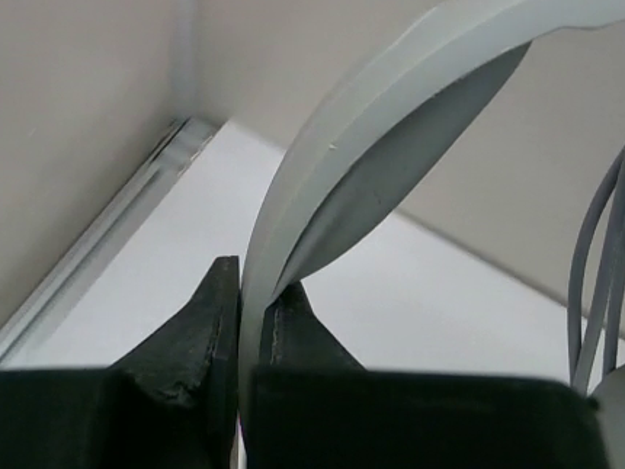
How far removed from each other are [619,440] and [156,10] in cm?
55.9

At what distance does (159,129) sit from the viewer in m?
0.724

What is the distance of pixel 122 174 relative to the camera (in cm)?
68.6

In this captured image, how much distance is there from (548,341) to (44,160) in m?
0.591

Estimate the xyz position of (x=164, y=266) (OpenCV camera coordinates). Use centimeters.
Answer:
(-16.2, 3.5, 62.0)

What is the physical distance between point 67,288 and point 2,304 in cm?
6.4

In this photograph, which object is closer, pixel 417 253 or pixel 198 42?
pixel 198 42

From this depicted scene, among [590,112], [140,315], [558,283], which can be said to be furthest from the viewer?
[558,283]

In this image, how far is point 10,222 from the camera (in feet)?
1.653

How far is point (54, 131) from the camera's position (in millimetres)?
501

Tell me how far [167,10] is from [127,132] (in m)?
0.145

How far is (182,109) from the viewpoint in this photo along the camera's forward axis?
0.737 metres

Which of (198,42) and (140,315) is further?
(198,42)

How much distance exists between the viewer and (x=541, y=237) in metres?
0.647

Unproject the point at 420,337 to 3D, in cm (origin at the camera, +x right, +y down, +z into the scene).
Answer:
(12.1, 11.6, 65.5)

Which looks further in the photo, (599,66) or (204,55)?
(204,55)

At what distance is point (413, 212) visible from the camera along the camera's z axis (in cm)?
70.7

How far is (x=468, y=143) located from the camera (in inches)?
23.26

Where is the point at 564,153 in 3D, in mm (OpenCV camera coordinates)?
(239, -78, 551)

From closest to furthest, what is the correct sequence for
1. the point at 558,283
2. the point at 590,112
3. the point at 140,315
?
the point at 590,112 → the point at 140,315 → the point at 558,283

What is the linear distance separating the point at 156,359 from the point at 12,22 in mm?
395

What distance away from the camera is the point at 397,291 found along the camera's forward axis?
26.71 inches

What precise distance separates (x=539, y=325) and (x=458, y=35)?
682 millimetres
